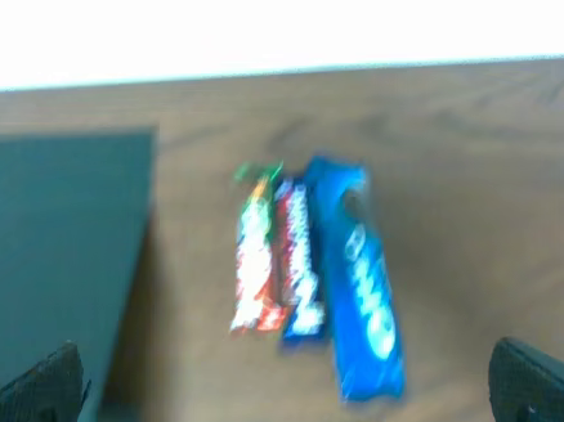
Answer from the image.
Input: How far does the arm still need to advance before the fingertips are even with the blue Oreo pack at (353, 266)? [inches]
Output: About 7.3 inches along the axis.
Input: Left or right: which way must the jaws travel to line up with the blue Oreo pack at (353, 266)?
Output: It's right for the blue Oreo pack at (353, 266).
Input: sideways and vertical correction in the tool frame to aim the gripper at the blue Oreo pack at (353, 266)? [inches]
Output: Go 2.0 inches right and 3.3 inches down.
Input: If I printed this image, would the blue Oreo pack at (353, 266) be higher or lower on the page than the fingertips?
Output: In the image, the blue Oreo pack at (353, 266) appears higher than the fingertips.
